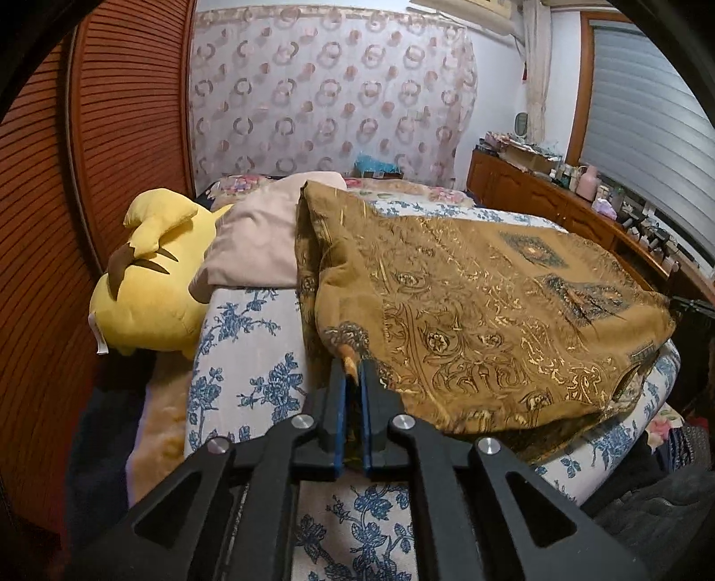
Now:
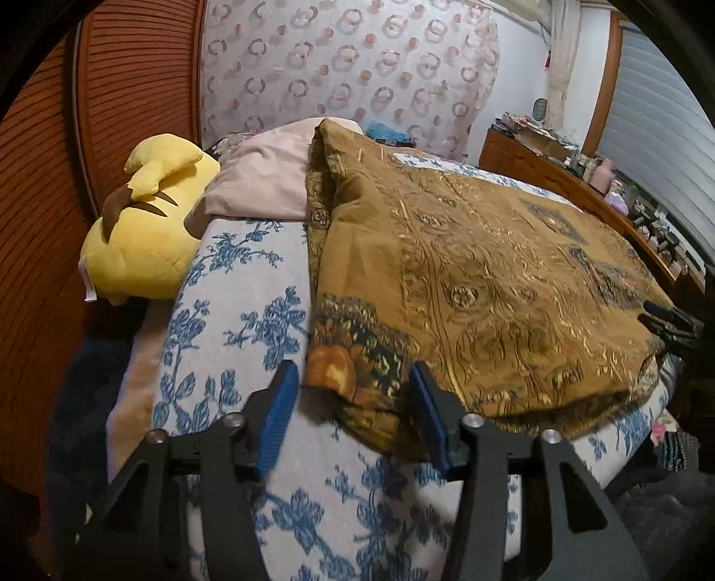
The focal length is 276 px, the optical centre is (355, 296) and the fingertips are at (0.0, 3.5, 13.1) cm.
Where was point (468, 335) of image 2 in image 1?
[442, 375]
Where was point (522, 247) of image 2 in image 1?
[497, 289]
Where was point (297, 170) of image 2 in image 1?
[286, 236]
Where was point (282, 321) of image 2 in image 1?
[284, 383]
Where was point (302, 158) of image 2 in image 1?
[291, 222]
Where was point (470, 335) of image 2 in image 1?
[443, 375]
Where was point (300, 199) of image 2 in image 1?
[291, 267]
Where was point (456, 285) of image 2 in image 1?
[431, 331]
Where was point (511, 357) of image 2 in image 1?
[484, 390]
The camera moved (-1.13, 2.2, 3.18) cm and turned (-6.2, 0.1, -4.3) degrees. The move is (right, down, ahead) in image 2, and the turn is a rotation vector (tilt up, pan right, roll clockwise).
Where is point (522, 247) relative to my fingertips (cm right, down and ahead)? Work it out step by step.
In image 1: (497, 289)
Lens distortion: too large to triangulate
Estimated depth ≈ 22.8 cm
Right of the camera ≈ 16.2 cm
Down from the camera ≈ -4.7 cm
From the fingertips = (right, down, depth) − fingertips = (16.2, -4.7, 22.8) − (0.0, 3.5, 13.1) = (16.2, -8.2, 9.7) cm
If I closed now, would that point be between the fingertips? no
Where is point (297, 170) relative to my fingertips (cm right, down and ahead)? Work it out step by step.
In image 1: (286, 236)
Lens distortion: too large to triangulate
Estimated depth ≈ 24.3 cm
Right of the camera ≈ -5.6 cm
Down from the camera ≈ -12.2 cm
From the fingertips = (right, down, depth) − fingertips = (-5.6, -12.2, 24.3) − (0.0, 3.5, 13.1) = (-5.6, -15.7, 11.2) cm
If I closed now, would that point be between the fingertips? no
